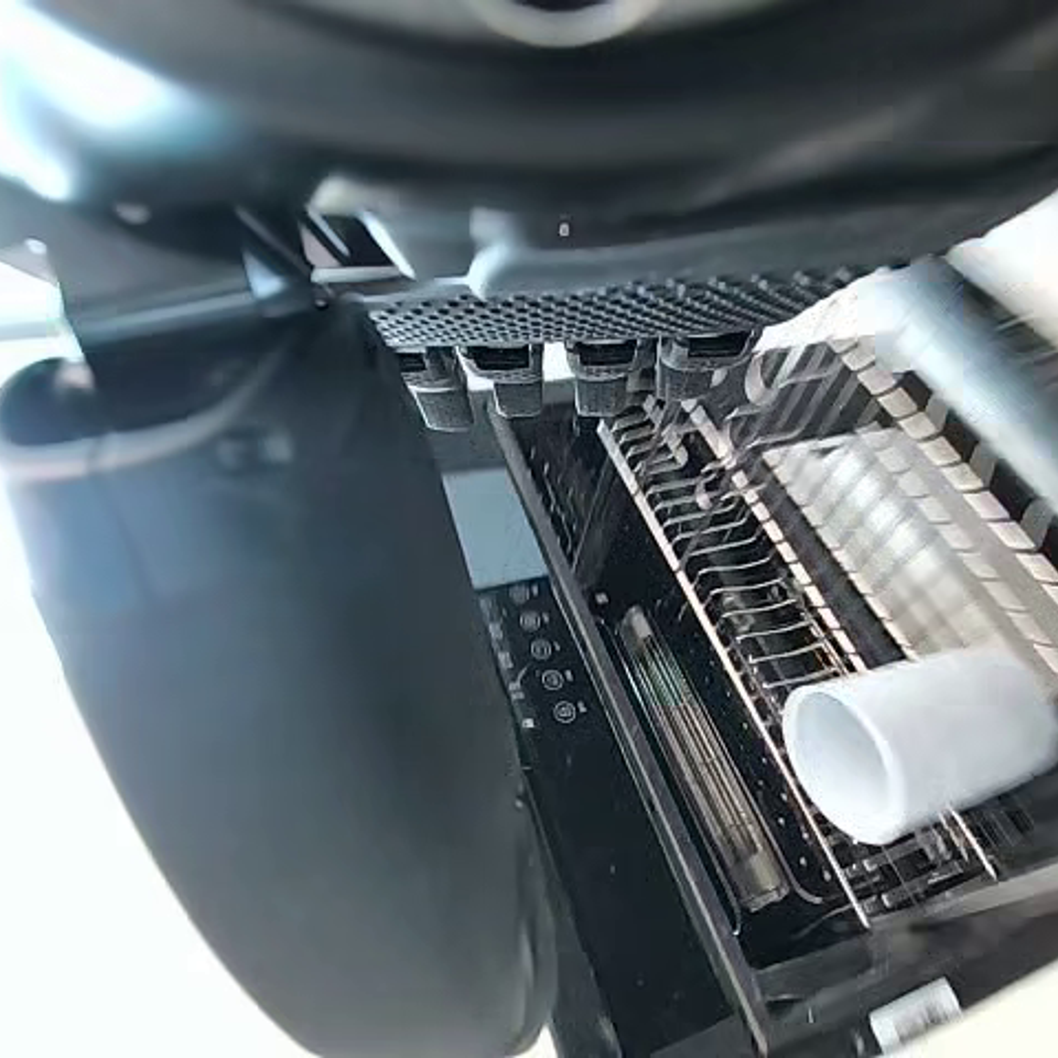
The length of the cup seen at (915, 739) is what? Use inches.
5.8
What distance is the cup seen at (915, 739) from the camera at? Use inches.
13.5
